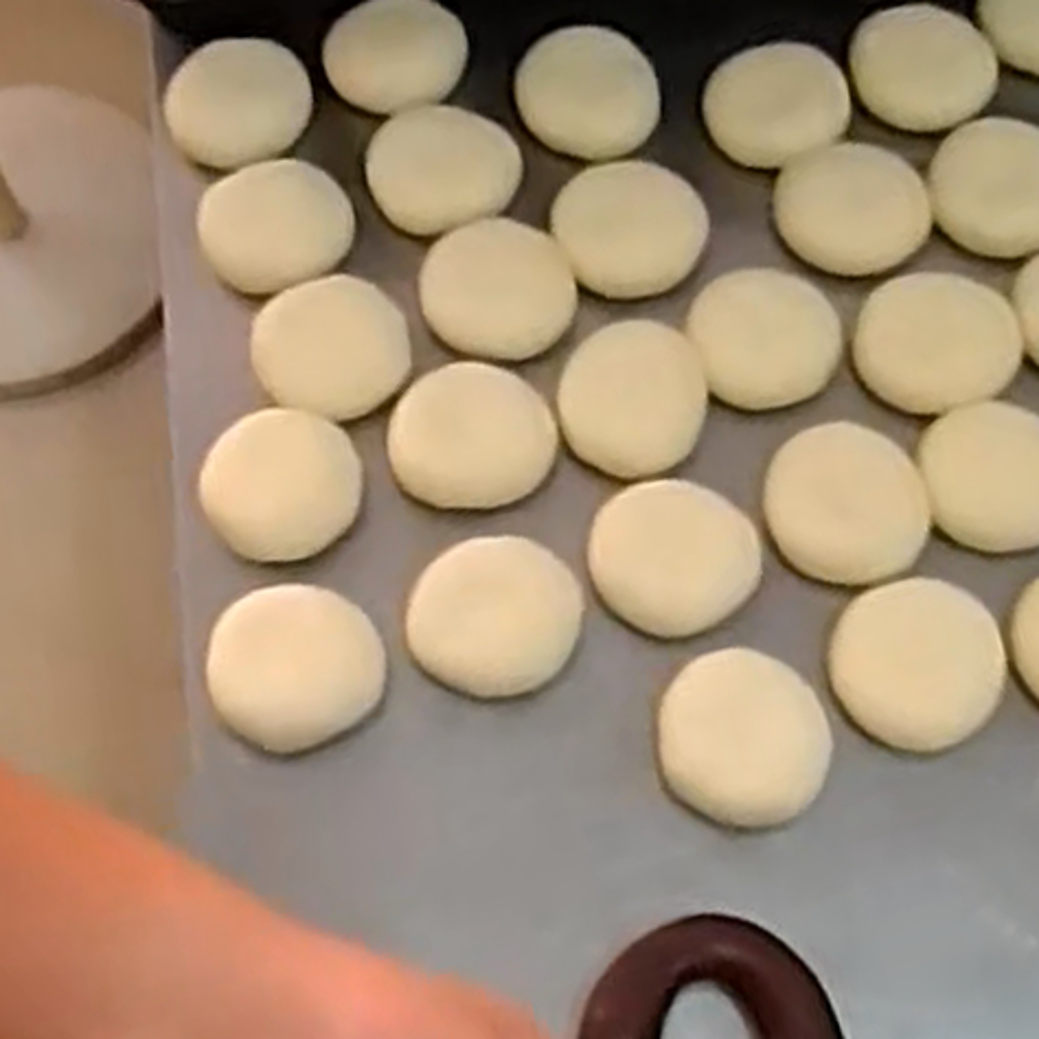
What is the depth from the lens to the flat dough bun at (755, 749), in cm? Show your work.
Edges: (745, 648), (745, 829)
Actual size parallel to the image plane ≈ 6.8 cm
Size in pixels = 829 - 648 = 181 px
Focal length ≈ 1610 px
Distance from the camera = focal length × actual size / size in pixels = 1610 × 6.8 / 181 = 60.5 cm
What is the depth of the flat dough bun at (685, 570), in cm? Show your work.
Edges: (586, 560), (763, 560)
Actual size parallel to the image plane ≈ 6.9 cm
Size in pixels = 763 - 586 = 177 px
Distance from the camera = focal length × actual size / size in pixels = 1610 × 6.9 / 177 = 62.8 cm
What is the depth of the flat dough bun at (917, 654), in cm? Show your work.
Edges: (827, 664), (1007, 664)
Actual size parallel to the image plane ≈ 6.9 cm
Size in pixels = 1007 - 827 = 180 px
Distance from the camera = focal length × actual size / size in pixels = 1610 × 6.9 / 180 = 61.7 cm
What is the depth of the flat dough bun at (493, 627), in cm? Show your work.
Edges: (404, 617), (583, 617)
Actual size parallel to the image plane ≈ 6.9 cm
Size in pixels = 583 - 404 = 179 px
Distance from the camera = focal length × actual size / size in pixels = 1610 × 6.9 / 179 = 62.1 cm
